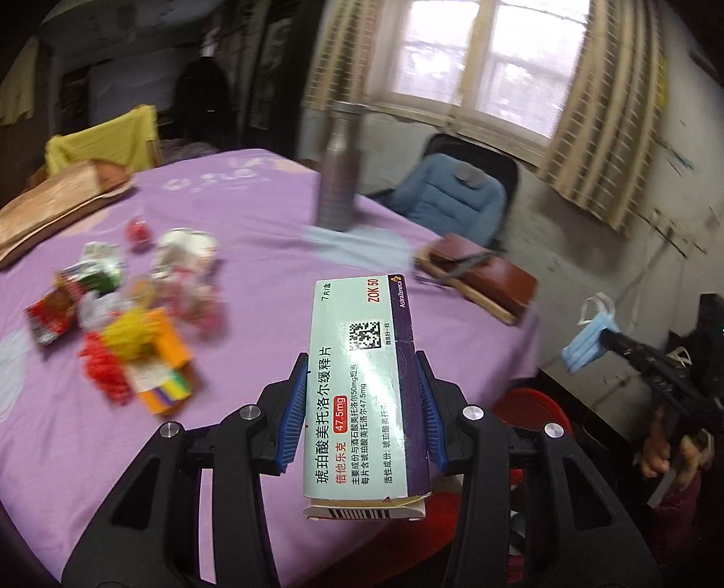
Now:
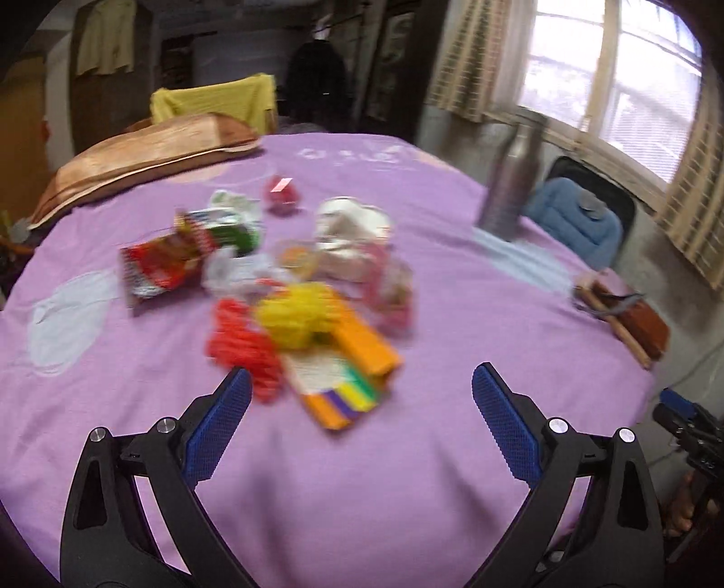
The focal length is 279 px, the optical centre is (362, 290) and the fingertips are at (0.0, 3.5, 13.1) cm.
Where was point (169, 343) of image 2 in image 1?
[66, 374]
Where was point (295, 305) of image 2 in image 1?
[123, 326]
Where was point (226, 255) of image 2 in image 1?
[91, 299]
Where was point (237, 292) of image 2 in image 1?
[99, 326]
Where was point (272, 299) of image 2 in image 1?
[110, 324]
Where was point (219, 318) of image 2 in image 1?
[86, 347]
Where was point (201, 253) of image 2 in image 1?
[74, 301]
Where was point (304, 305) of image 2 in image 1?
[129, 325]
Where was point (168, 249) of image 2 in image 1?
[55, 302]
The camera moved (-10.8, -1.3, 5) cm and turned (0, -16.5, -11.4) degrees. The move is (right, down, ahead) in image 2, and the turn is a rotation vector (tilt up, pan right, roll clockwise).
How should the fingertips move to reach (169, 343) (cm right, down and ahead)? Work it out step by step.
Same point in image 1: (66, 374)
Lens distortion: large, but it mostly cancels out here
Without the rotation = (66, 374) rotated by (0, 16.5, 11.4) degrees = (192, 316)
Shift in y = 316 - 343 = -27 px
Pixels from centre = 316 - 290 = 26 px
Depth = (focal length * move down - pixels from centre * move ahead) / shift = (279 * (-1.3) - 26 * 5) / (-27) = (-362.7 - 130) / (-27) = -492.7 / (-27) = 18.2 cm
Right of the camera ≈ -15.5 cm
Down from the camera ≈ 4.3 cm
Offset = (right, down, depth) - fingertips = (-15.5, 4.3, 18.2) - (0.0, 3.5, 13.1) = (-15.5, 0.8, 5.1) cm
Would the fingertips close on that exact spot? no
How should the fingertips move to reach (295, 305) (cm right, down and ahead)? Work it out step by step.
Same point in image 1: (123, 326)
Lens distortion: too large to triangulate
Depth by eye ≈ 17.6 cm
Right of the camera = (x - centre x) * depth / focal length = (295 - 362) * 17.6 / 279 = -4.2 cm
Down from the camera = (y - centre y) * depth / focal length = (305 - 290) * 17.6 / 279 = 0.9 cm
Offset = (right, down, depth) - fingertips = (-4.2, 0.9, 17.6) - (0.0, 3.5, 13.1) = (-4.2, -2.6, 4.5) cm
Would the fingertips close on that exact spot? no
